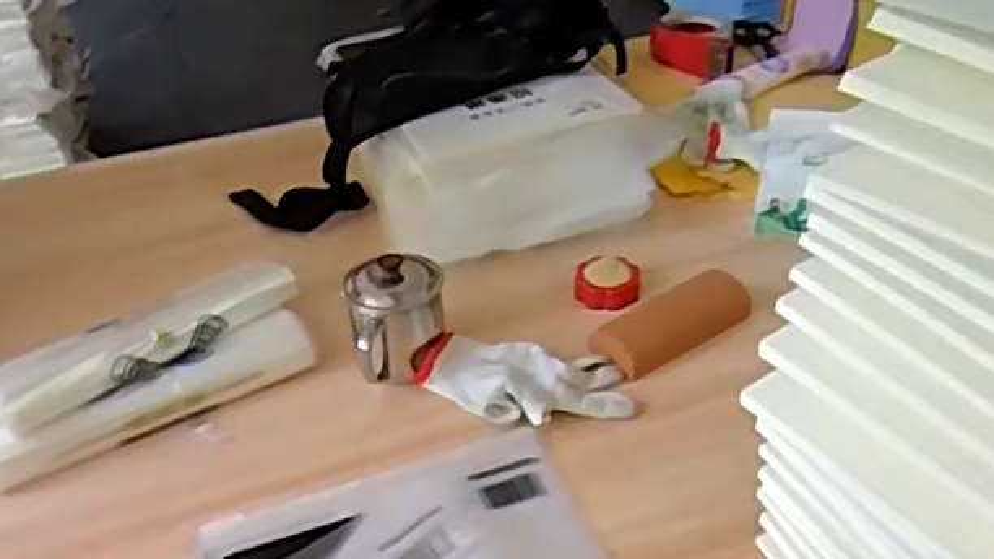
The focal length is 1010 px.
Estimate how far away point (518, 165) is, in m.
1.086
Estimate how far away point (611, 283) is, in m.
1.004
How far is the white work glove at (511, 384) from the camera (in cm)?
89.4
